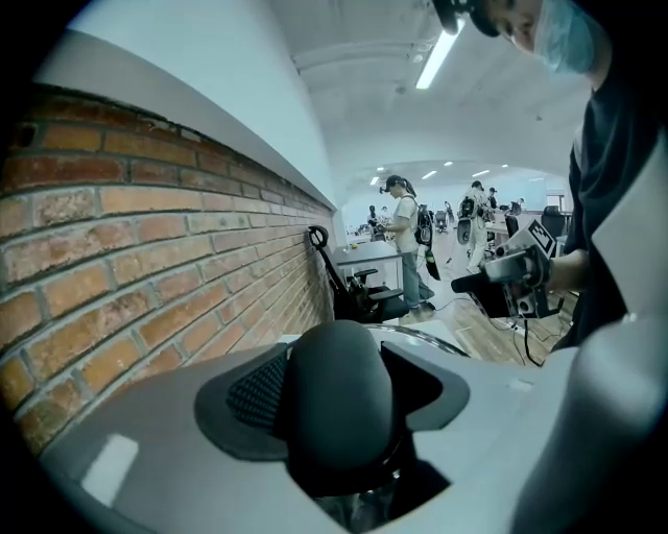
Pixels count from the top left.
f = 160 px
1. Can you tell me which is farther away, the black knob at (340, 402) or the point at (222, 183)? Answer in a sentence.
From the camera's viewpoint, the farther of the black knob at (340, 402) and the point at (222, 183) is the point at (222, 183).
2. Can you tell me which is farther away, the point at (187, 239) or the point at (218, 260)? Answer in a sentence.
From the camera's viewpoint, the farther of the point at (187, 239) and the point at (218, 260) is the point at (218, 260).
3. Can you tell me which is farther away, the point at (307, 298) or the point at (358, 161)? Answer in a sentence.
From the camera's viewpoint, the farther of the point at (307, 298) and the point at (358, 161) is the point at (358, 161).
4. Can you tell me which is farther away, the point at (239, 301) or the point at (278, 233)? Answer in a sentence.
From the camera's viewpoint, the farther of the point at (239, 301) and the point at (278, 233) is the point at (278, 233).
5. Between the point at (218, 260) and the black knob at (340, 402), how far is it? Answer in a sentence.
A string stretched from the black knob at (340, 402) to the point at (218, 260) would measure 0.425 m.
6. Roughly how far is the point at (239, 301) from the point at (222, 183) in the actual scene? Answer in a sentence.
The 3D distance between the point at (239, 301) and the point at (222, 183) comes to 0.358 m.
